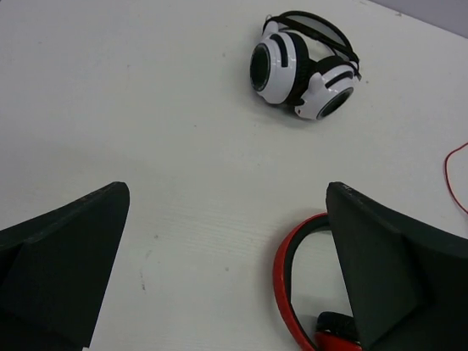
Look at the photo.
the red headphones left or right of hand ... right
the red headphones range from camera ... 358 mm
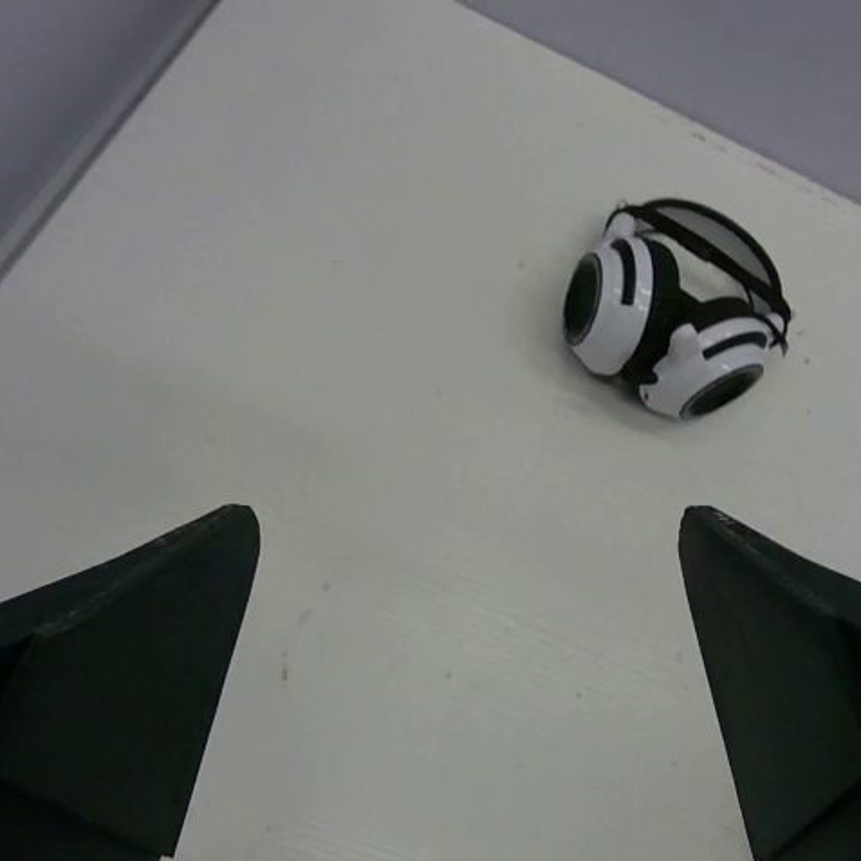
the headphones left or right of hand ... right
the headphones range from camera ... 454 mm
